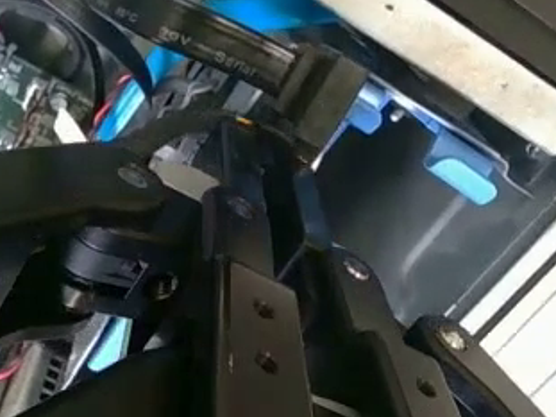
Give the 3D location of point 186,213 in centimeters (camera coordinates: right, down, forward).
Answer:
(-1.5, 0.1, 11.8)

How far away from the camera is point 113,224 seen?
0.339 ft

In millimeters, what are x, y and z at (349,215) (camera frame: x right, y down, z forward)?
(24, 2, 249)

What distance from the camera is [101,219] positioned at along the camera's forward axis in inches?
3.98

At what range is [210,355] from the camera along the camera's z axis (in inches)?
3.27

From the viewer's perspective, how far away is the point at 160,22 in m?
0.101

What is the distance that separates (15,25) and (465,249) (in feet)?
0.629

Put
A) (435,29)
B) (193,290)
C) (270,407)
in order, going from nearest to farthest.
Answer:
(270,407) → (193,290) → (435,29)

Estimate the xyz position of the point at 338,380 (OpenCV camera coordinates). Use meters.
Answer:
(0.009, 0.025, 0.105)

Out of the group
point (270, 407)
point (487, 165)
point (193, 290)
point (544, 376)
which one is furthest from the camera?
point (544, 376)

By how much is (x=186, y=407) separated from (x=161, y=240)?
3.3 cm

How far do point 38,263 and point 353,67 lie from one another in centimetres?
5.4

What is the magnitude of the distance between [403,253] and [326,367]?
4.14 inches

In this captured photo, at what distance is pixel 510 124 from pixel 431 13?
2.8 cm

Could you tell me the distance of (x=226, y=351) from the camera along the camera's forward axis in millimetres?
83

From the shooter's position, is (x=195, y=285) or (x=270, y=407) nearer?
(x=270, y=407)

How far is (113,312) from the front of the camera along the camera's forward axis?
109 mm

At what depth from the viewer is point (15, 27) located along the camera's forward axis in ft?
0.887

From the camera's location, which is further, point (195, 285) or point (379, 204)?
point (379, 204)

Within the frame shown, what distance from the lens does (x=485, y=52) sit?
0.134 m

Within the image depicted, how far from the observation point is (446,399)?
0.318ft

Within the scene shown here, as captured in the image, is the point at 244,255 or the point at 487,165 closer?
the point at 244,255

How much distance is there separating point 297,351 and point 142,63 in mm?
129
